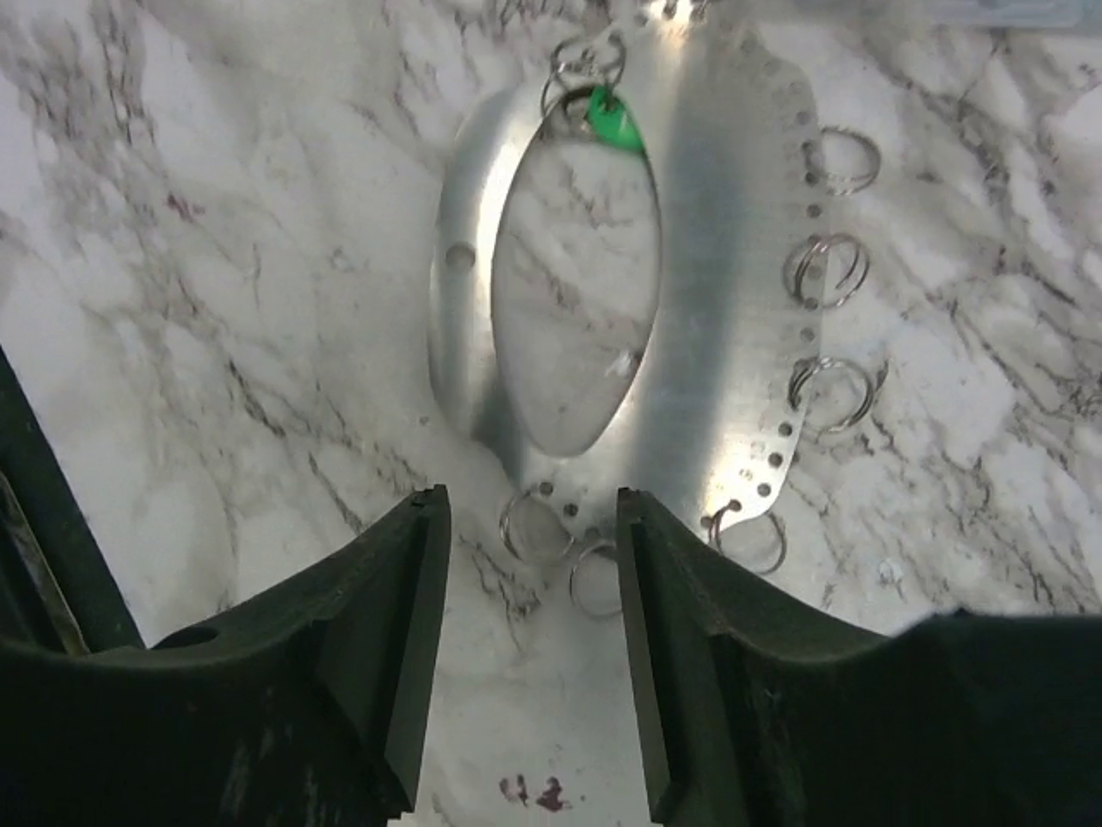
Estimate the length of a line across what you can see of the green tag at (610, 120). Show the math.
Actual size ≈ 2.1 cm
Edge pixels: (596, 90), (625, 149)
Size in pixels = √((625 - 596)² + (149 - 90)²) = 66 px
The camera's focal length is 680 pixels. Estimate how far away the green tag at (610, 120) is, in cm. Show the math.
Distance = focal length × actual size / size in pixels = 680 × 2.1 / 66 = 21.6 cm
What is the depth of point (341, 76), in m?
0.220
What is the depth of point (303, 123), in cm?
22.0
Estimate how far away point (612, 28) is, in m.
0.215
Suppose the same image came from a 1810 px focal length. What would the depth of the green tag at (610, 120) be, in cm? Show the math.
Distance = focal length × actual size / size in pixels = 1810 × 2.1 / 66 = 57.6 cm
